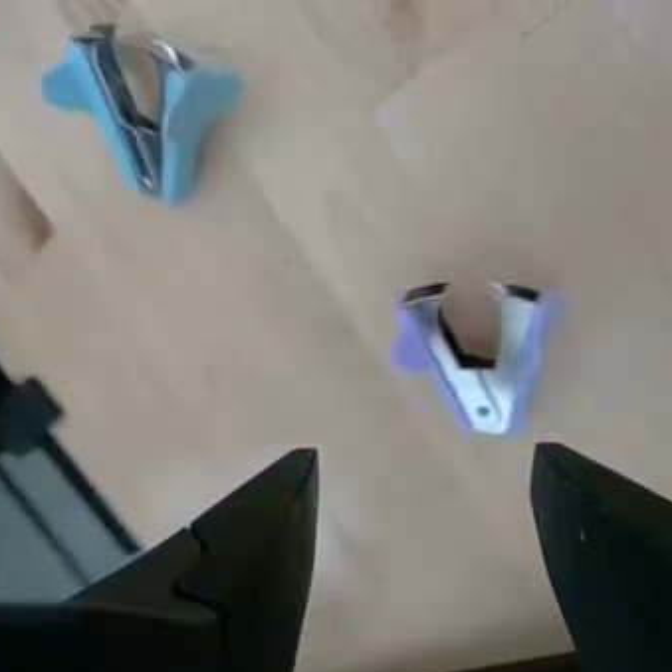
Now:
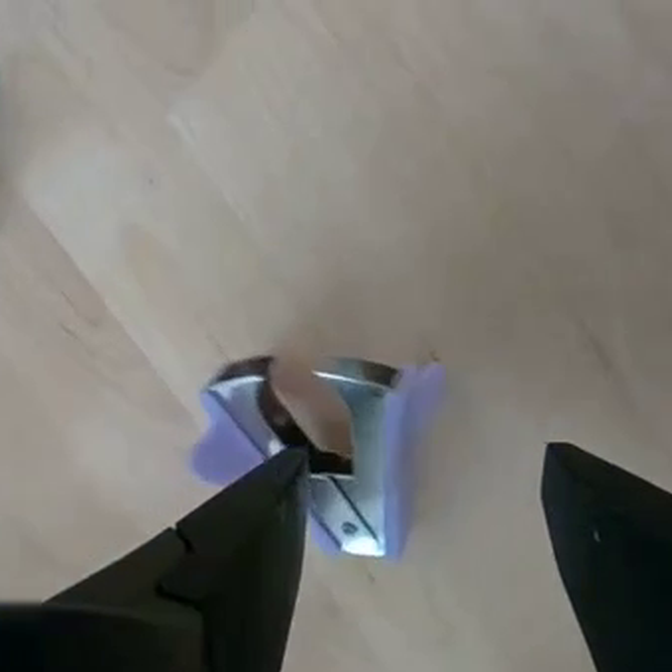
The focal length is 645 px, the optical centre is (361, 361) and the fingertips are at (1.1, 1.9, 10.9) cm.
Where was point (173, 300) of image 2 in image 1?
[357, 245]
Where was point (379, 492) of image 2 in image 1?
[511, 383]
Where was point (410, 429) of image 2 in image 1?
[539, 331]
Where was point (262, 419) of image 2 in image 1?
[438, 328]
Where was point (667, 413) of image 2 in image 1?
out of view
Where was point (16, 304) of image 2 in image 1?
[228, 249]
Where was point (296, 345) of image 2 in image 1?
[448, 276]
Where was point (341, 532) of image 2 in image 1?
[476, 414]
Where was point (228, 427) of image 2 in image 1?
[413, 334]
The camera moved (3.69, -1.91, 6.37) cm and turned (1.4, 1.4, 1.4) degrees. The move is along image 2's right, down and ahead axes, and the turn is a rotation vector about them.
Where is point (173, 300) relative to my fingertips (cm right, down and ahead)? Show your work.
In image 1: (357, 245)
Lens distortion: small
Without the rotation = (357, 245) rotated by (-1.4, -1.4, -1.4) degrees = (339, 261)
Parallax in x = 339 − 173 = 166 px
Pixels from centre = 339 − 361 = -22 px
Depth = (focal length × move right − pixels from centre × move ahead) ÷ parallax = (645 × 3.69 − (-22) × 6.37) ÷ 166 = (2380.05 − (-140.14)) ÷ 166 = 2520.19 ÷ 166 = 15.2 cm
Right of the camera = (x − centre x) × depth ÷ focal length = (173 − 361) × 15.2 ÷ 645 = -4.4 cm
Down from the camera = (y − centre y) × depth ÷ focal length = (300 − 361) × 15.2 ÷ 645 = -1.4 cm
Offset = (right, down, depth) − fingertips = (-4.4, -1.4, 15.2) − (1.1, 1.9, 10.9) = (-5.5, -3.3, 4.3) cm
Would the fingertips close on that exact spot? no
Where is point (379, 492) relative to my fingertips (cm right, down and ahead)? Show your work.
In image 1: (511, 383)
Lens distortion: small
Without the rotation = (511, 383) rotated by (-1.4, -1.4, -1.4) degrees = (495, 395)
Parallax in x = 495 − 379 = 116 px
Pixels from centre = 495 − 361 = 134 px
Depth = (focal length × move right − pixels from centre × move ahead) ÷ parallax = (645 × 3.69 − 134 × 6.37) ÷ 116 = (2380.05 − 853.58) ÷ 116 = 1526.47 ÷ 116 = 13.2 cm
Right of the camera = (x − centre x) × depth ÷ focal length = (379 − 361) × 13.2 ÷ 645 = 0.4 cm
Down from the camera = (y − centre y) × depth ÷ focal length = (492 − 361) × 13.2 ÷ 645 = 2.7 cm
Offset = (right, down, depth) − fingertips = (0.4, 2.7, 13.2) − (1.1, 1.9, 10.9) = (-0.7, 0.8, 2.3) cm
Would the fingertips close on that exact spot? no
